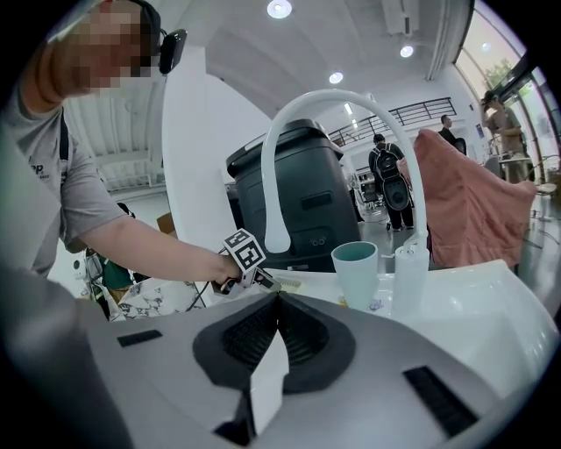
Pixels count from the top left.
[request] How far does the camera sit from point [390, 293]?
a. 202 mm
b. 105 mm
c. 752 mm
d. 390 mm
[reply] a.
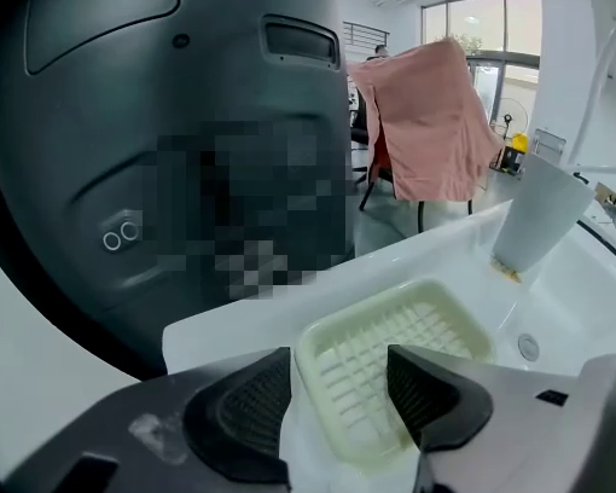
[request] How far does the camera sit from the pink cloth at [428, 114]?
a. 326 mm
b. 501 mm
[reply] b.
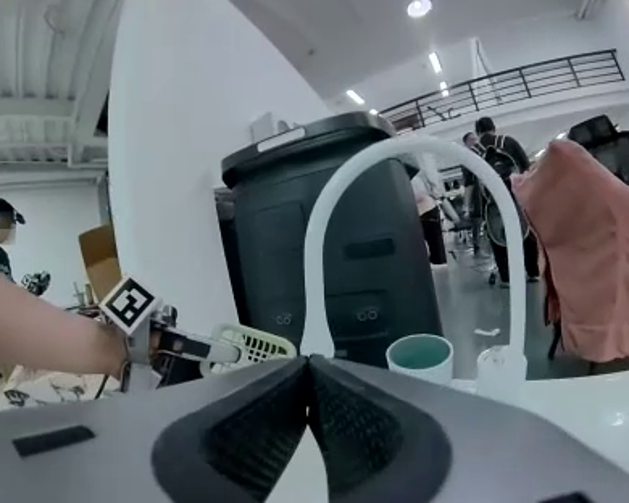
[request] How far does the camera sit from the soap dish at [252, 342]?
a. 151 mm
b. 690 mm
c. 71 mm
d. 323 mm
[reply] d.
